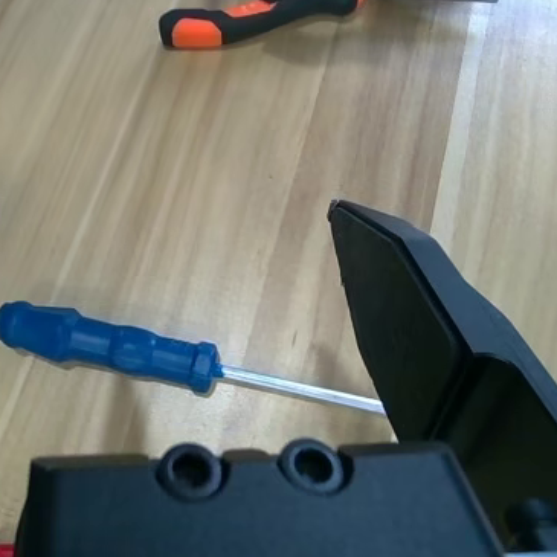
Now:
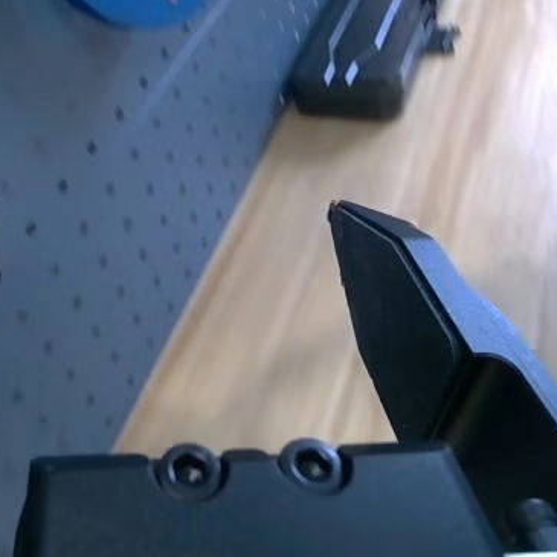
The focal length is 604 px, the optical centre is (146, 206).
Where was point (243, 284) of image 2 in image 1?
[35, 12]
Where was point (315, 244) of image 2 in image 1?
out of view
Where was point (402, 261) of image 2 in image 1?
on the gripper
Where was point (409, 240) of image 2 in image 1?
on the gripper
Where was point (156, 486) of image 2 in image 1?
on the gripper
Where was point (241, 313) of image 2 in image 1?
[32, 44]
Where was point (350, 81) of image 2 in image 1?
out of view
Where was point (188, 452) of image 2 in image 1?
on the gripper
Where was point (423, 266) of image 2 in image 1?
on the gripper
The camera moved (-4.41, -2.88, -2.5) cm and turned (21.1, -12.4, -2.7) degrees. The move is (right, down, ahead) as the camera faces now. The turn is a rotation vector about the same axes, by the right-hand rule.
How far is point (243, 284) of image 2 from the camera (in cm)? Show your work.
Same point in image 1: (35, 12)
Lens distortion: small
With the camera's turn undone = (35, 12) rotated by (-21.1, 12.4, 2.7) degrees = (174, 241)
Shift in x = 174 − 243 = -69 px
Pixels from centre = 174 − 146 = 28 px
Depth = (focal length × move right − pixels from centre × move ahead) / shift = (604 × (-4.41) − 28 × (-2.5)) / (-69) = (-2663.64 − (-70)) / (-69) = -2593.64 / (-69) = 37.6 cm
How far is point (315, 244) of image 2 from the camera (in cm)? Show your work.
Same point in image 1: out of view, so can't triangulate
Depth ≈ 37.9 cm
